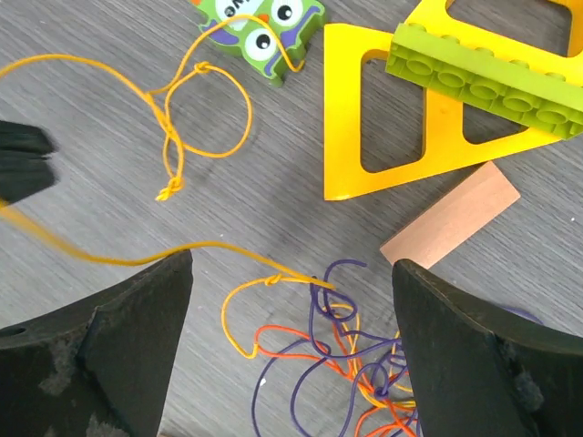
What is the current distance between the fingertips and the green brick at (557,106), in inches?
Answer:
5.3 inches.
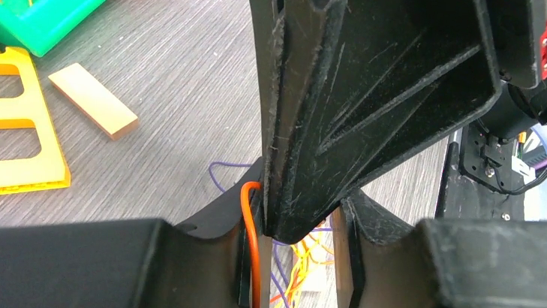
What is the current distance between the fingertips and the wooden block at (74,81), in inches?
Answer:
9.5 inches.
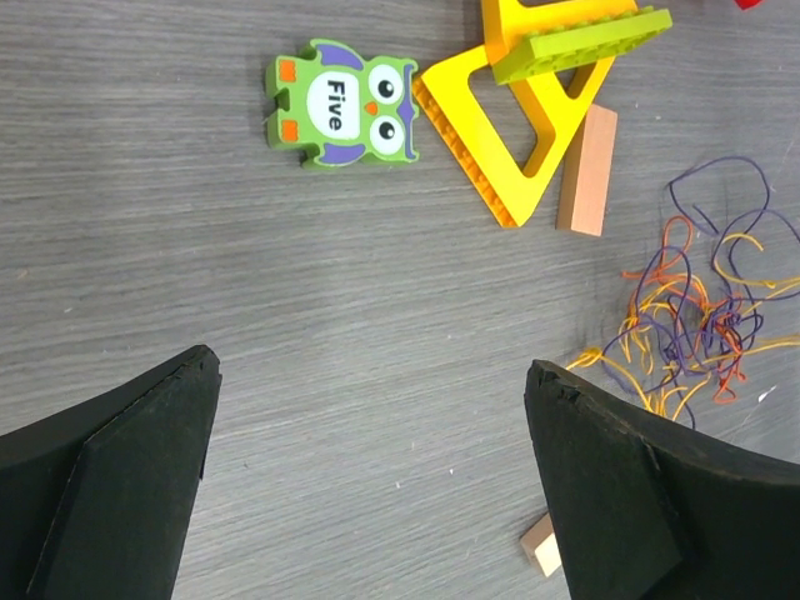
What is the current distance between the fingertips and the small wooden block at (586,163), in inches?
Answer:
9.1 inches.
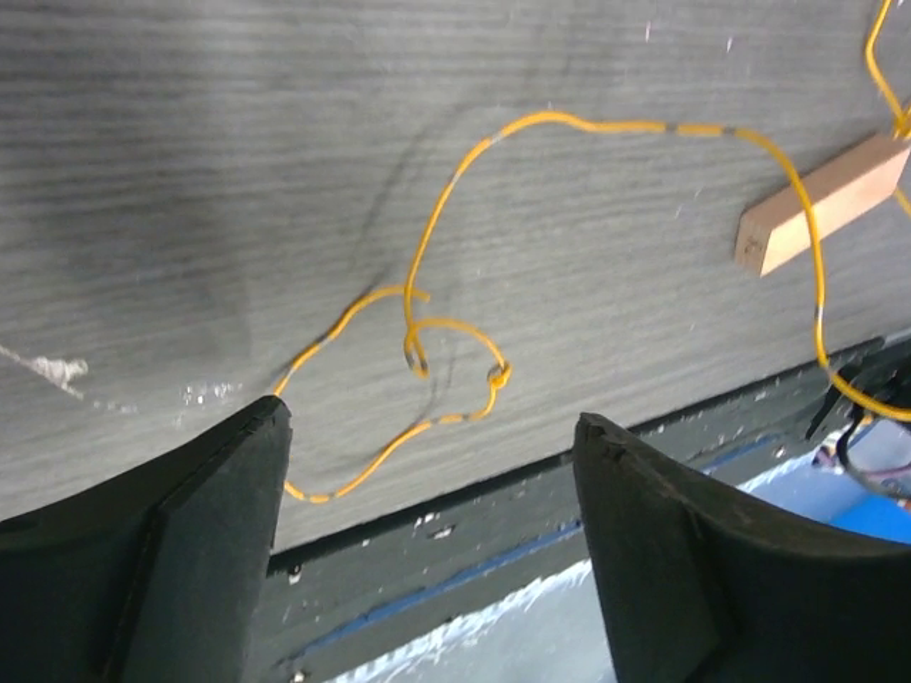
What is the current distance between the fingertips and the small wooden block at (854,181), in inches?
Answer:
7.9 inches.
